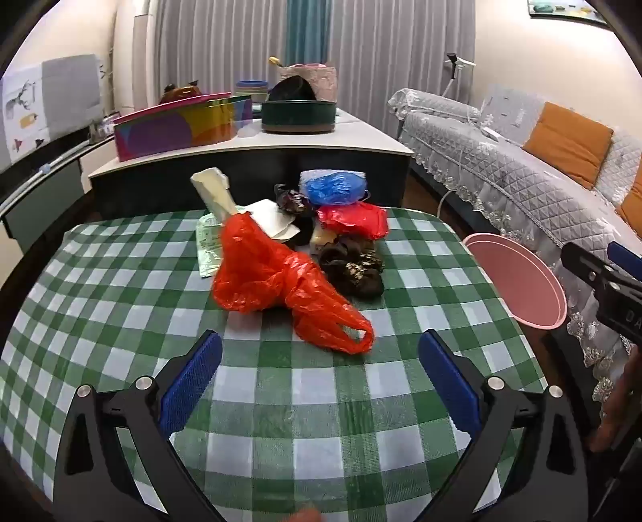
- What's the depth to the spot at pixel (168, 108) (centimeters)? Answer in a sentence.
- The spot at pixel (168, 108) has a depth from the camera of 27.8 centimetres.
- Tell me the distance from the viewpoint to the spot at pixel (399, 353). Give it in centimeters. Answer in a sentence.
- The spot at pixel (399, 353) lies at roughly 19.3 centimetres from the camera.
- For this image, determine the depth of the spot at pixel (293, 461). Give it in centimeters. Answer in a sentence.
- The camera is separated from the spot at pixel (293, 461) by 12.3 centimetres.
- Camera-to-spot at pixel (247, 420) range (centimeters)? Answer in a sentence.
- From the viewpoint of this photo, the spot at pixel (247, 420) is 14.3 centimetres away.
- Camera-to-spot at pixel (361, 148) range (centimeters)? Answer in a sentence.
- From the viewpoint of this photo, the spot at pixel (361, 148) is 32.9 centimetres away.
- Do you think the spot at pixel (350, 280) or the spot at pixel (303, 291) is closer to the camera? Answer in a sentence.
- Comparing the spot at pixel (350, 280) with the spot at pixel (303, 291), the nearer to the camera is the spot at pixel (303, 291).
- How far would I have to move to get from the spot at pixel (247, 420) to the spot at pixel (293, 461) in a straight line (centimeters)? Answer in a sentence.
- The real-world distance between the spot at pixel (247, 420) and the spot at pixel (293, 461) is approximately 4.4 centimetres.
